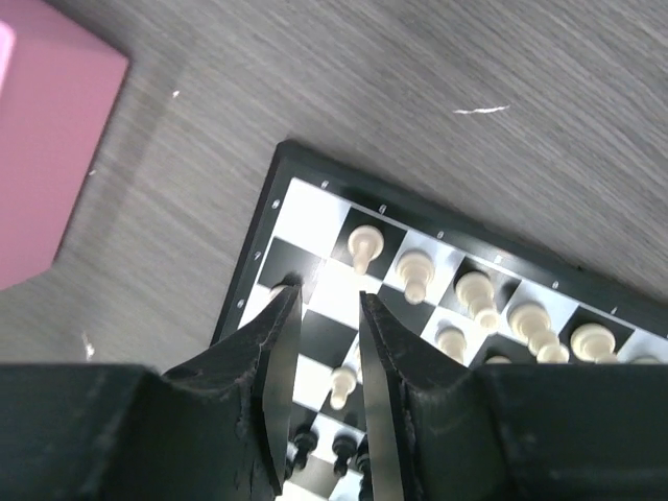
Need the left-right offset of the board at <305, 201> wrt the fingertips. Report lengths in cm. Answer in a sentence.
It comes to 1.3 centimetres to the left.
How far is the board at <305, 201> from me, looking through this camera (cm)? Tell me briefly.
Somewhere near 20.9 centimetres.
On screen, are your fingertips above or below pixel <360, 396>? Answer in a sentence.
The fingertips appear above pixel <360, 396> in the image.
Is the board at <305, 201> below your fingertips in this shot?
No.
